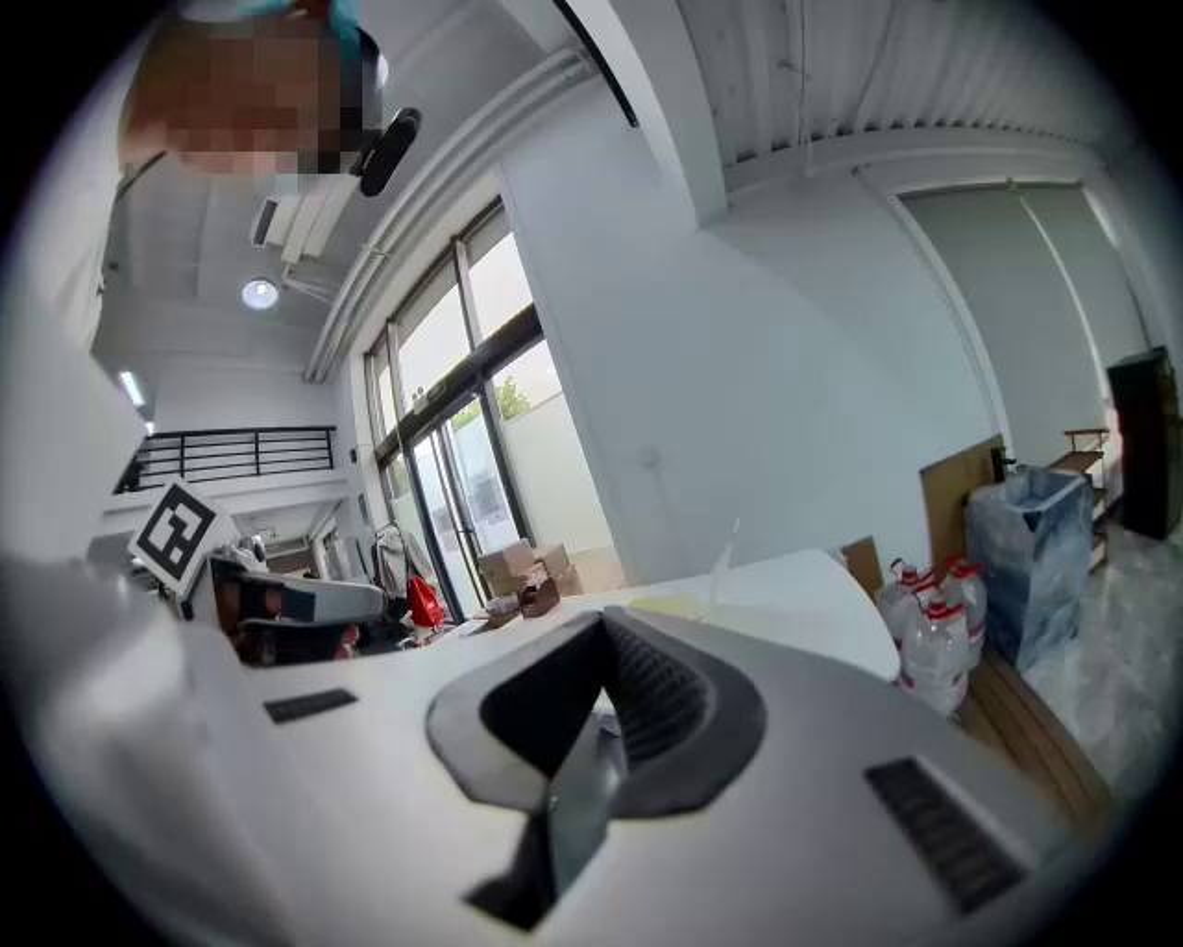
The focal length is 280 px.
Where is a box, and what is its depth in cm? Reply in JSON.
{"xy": [511, 561], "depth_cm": 152.3}
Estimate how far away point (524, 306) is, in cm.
228.1
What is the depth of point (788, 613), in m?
0.526
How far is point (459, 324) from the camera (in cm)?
265.8
